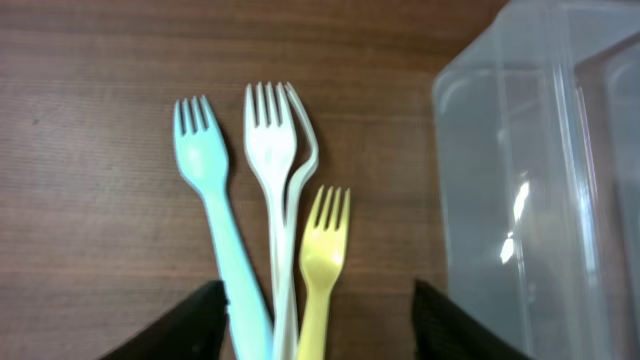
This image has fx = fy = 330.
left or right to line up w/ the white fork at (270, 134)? Left
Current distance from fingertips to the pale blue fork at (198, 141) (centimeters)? 11.7 centimeters
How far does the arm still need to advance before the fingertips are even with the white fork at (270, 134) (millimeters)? 98 millimeters
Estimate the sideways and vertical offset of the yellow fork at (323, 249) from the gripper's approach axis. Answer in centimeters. Right by 0.2 centimeters, down by 4.4 centimeters
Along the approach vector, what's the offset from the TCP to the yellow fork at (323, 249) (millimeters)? 79 millimeters
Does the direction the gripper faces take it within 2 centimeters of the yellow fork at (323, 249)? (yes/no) No
